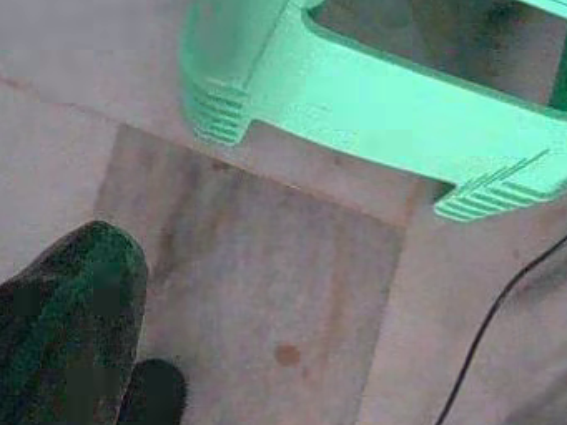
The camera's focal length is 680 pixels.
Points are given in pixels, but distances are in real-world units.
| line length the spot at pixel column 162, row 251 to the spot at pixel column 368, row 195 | 0.23 m |
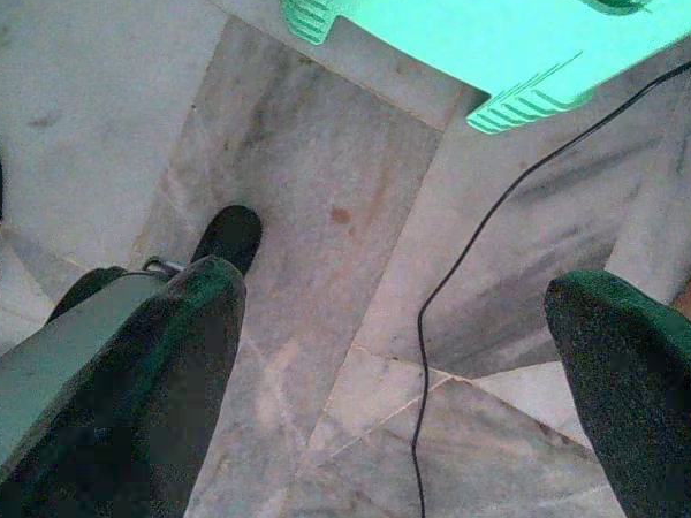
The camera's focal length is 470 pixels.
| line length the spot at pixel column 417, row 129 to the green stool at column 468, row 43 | 0.20 m |
